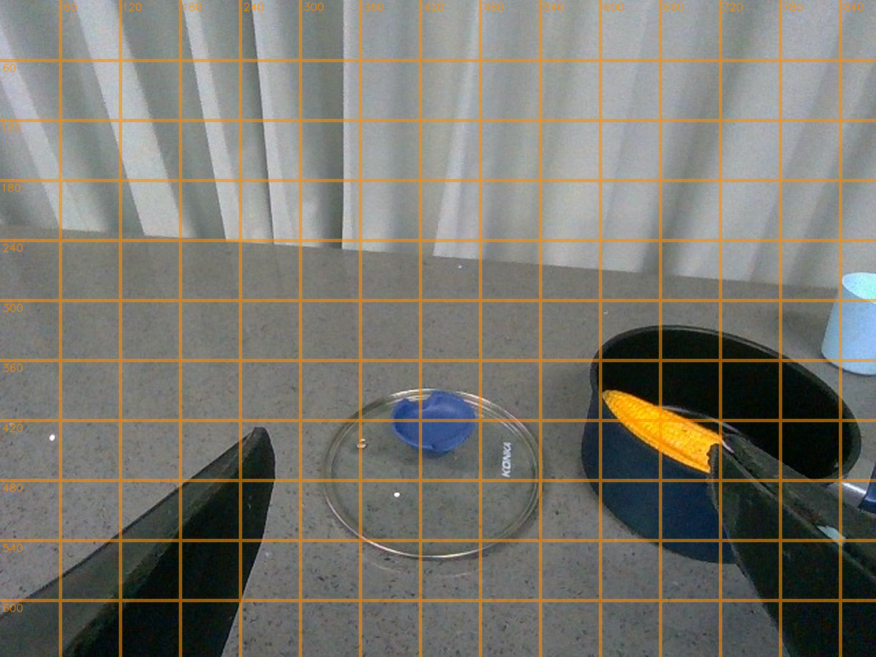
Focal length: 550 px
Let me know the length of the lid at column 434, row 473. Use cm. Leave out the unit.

17.0

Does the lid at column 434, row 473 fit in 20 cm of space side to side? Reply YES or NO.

YES

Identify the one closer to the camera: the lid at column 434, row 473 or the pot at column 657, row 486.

pot

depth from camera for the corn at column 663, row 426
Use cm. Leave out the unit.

36.1

